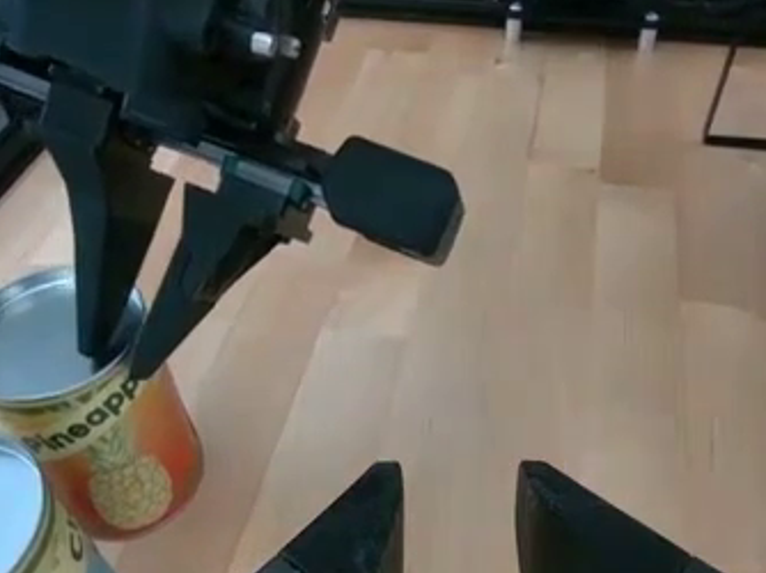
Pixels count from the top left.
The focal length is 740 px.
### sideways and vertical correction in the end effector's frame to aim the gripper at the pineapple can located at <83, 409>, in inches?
4.5 to the left / 1.9 down

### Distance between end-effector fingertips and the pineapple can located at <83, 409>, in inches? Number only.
7.3

